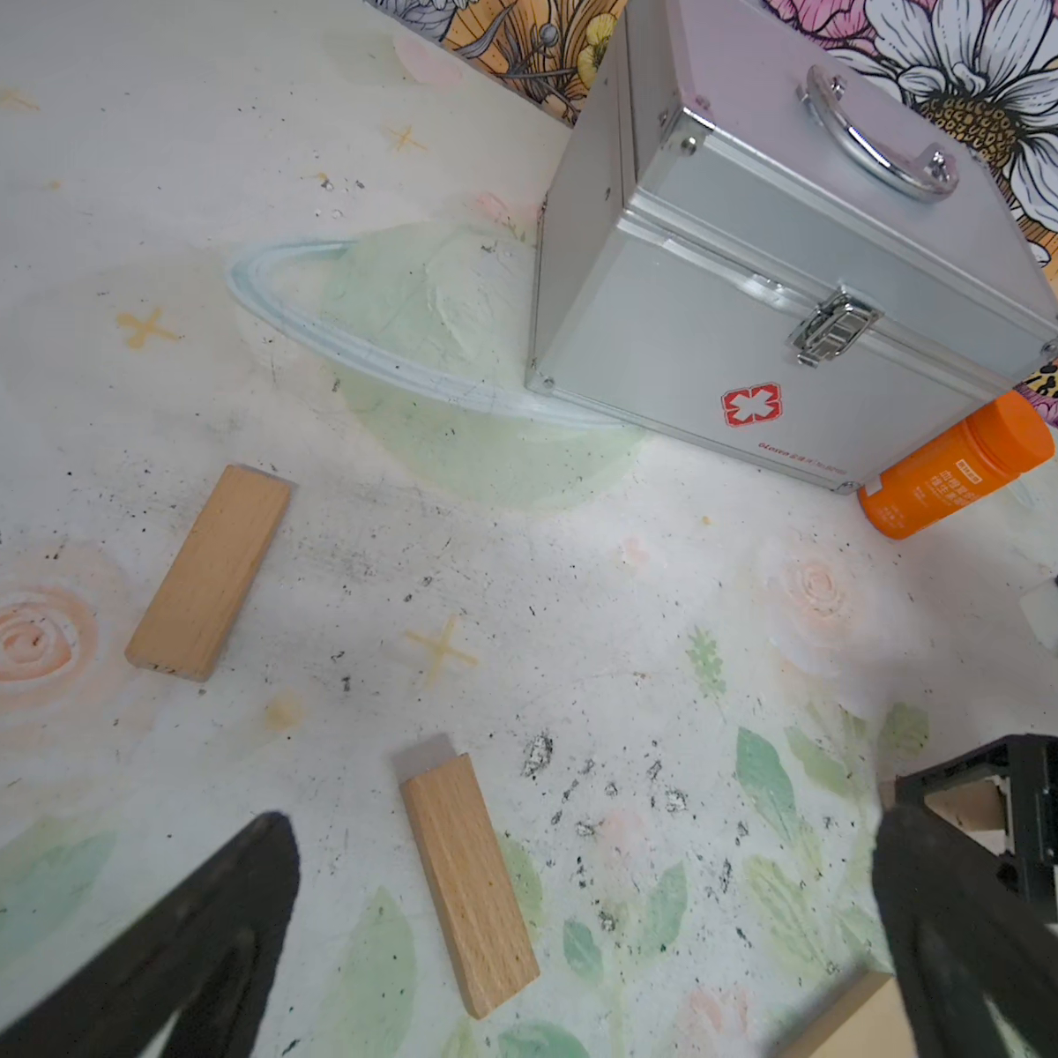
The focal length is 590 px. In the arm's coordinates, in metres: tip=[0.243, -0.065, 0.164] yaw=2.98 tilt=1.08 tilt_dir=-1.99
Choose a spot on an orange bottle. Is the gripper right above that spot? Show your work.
Orange bottle: at (995, 446)
Going straight down, the gripper lands at: (398, 884)
Gap right in the picture ~ 0.304 m
Gap up in the picture ~ 0.212 m
Picture right, in the arm's axes = (cos(yaw), sin(yaw)) = (cos(2.98), sin(2.98)) = (-0.987, 0.161)
Picture up, in the arm's axes = (-sin(yaw), cos(yaw)) = (-0.161, -0.987)
Move = gap right * picture right + gap up * picture up = 0.304 * (-0.987, 0.161) + 0.212 * (-0.161, -0.987) = (-0.334, -0.160) m
New position = tip + move = (0.243, -0.065) + (-0.334, -0.160) = (-0.091, -0.225) m
Length of the move = sqrt((-0.334)**2 + (-0.160)**2) = 0.370 m
Lined up (within 0.02 m)? 0.370 >= 0.02, so no
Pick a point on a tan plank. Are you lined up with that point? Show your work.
Tan plank: at (184, 626)
Going straight down, the gripper lands at: (398, 884)
Gap right in the picture ~ -0.088 m
Gap up in the picture ~ 0.072 m
Picture right, in the arm's axes = (cos(yaw), sin(yaw)) = (cos(2.98), sin(2.98)) = (-0.987, 0.161)
Picture up, in the arm's axes = (-sin(yaw), cos(yaw)) = (-0.161, -0.987)
Move = gap right * picture right + gap up * picture up = -0.088 * (-0.987, 0.161) + 0.072 * (-0.161, -0.987) = (0.075, -0.085) m
New position = tip + move = (0.243, -0.065) + (0.075, -0.085) = (0.318, -0.150) m
Length of the move = sqrt(0.075**2 + (-0.085)**2) = 0.113 m
Lined up (within 0.02 m)? 0.113 >= 0.02, so no
